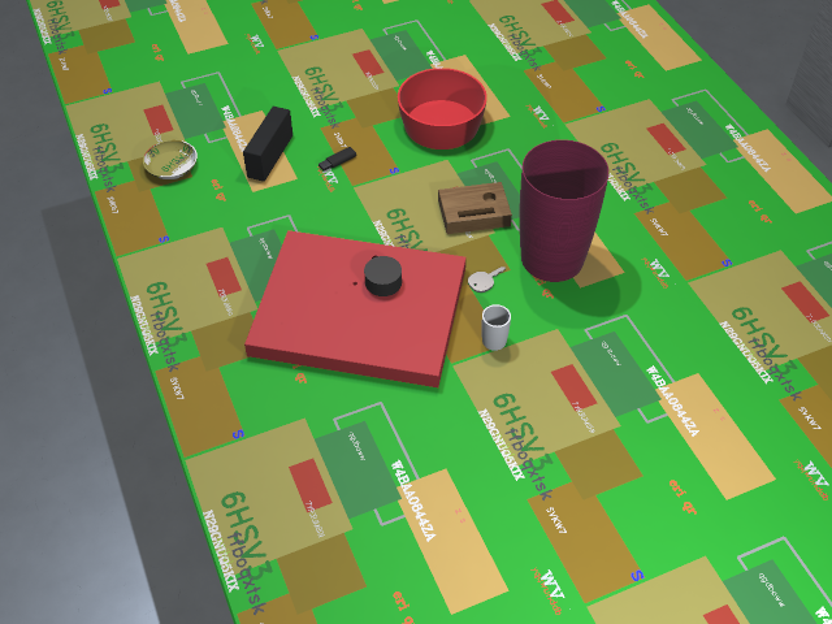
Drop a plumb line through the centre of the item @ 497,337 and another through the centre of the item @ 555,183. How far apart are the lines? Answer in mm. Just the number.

140

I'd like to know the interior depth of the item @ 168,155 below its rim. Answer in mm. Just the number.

11

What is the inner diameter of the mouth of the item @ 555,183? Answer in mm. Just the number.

89

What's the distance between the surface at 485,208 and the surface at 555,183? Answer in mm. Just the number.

97

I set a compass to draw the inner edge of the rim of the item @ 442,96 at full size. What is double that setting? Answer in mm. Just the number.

107

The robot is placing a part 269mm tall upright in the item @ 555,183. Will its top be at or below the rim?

no

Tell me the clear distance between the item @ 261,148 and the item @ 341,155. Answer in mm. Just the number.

53

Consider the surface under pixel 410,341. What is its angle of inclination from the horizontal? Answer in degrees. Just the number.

0

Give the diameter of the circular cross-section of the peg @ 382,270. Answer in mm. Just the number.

41

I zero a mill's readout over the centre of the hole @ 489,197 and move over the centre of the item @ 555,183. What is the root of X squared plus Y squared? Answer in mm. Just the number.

106

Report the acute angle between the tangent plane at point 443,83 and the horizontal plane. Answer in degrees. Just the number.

79

